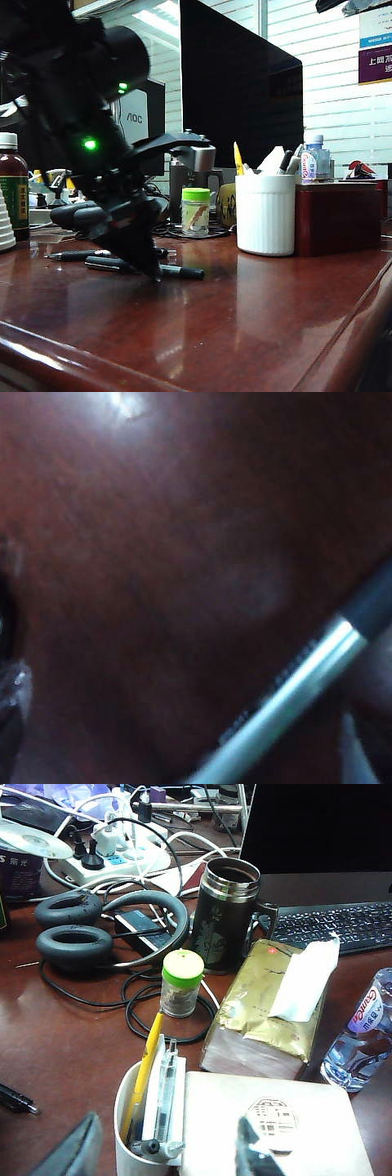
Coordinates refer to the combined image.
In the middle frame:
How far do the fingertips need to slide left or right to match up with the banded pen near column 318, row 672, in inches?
right by 1.1 inches
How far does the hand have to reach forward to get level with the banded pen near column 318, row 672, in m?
around 0.006 metres
